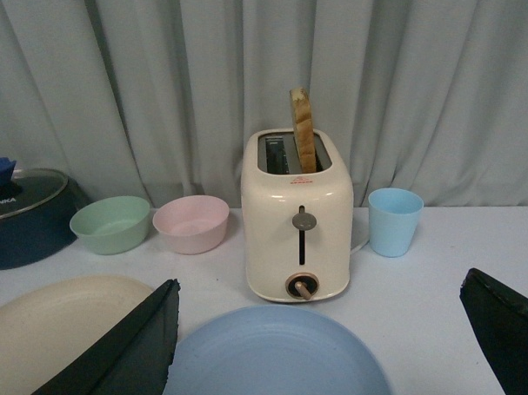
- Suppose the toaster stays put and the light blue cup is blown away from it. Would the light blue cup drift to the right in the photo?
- Yes
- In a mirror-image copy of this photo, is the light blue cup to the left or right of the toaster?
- Left
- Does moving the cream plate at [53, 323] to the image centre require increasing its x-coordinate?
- Yes
